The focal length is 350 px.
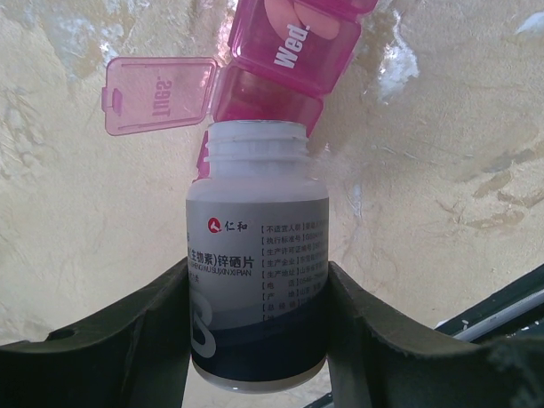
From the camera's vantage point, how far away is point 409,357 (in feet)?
0.134

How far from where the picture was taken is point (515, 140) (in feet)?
0.483

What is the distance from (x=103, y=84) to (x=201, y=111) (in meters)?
0.059

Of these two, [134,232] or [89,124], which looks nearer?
[89,124]

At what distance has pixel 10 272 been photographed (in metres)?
0.290

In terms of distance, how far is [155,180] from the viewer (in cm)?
19.5

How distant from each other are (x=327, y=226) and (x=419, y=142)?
0.225 ft

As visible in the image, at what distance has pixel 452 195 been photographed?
172 mm

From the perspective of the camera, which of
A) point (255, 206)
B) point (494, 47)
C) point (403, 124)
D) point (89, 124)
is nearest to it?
point (255, 206)

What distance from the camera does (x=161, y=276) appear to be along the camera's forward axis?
114 mm

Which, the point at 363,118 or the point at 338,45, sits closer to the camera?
the point at 338,45

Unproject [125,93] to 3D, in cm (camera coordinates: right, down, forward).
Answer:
(-4.4, -3.3, 10.5)

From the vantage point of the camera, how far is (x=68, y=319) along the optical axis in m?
0.335

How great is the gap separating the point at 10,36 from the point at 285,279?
0.157 m

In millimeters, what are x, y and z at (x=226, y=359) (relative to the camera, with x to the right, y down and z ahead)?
(-14, 49, 109)

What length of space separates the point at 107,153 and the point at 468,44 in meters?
0.175

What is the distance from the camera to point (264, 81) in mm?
124
